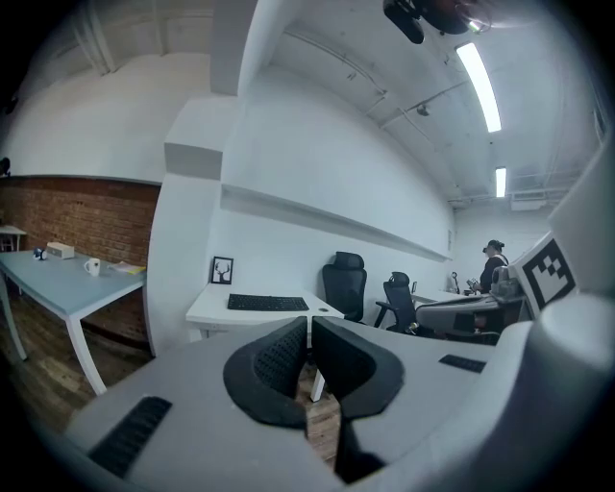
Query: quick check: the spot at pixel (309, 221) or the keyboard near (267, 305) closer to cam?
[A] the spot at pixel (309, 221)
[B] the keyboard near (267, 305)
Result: B
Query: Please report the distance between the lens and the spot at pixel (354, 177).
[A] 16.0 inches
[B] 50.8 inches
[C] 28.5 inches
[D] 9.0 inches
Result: B
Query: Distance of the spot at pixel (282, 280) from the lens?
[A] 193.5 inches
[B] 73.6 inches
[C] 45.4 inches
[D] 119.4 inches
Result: C
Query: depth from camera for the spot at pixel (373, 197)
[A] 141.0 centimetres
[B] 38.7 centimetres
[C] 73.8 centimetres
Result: A
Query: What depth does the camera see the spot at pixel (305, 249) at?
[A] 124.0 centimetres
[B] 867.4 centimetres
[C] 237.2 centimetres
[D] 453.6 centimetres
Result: A
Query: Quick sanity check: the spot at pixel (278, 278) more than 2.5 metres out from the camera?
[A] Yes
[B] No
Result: B
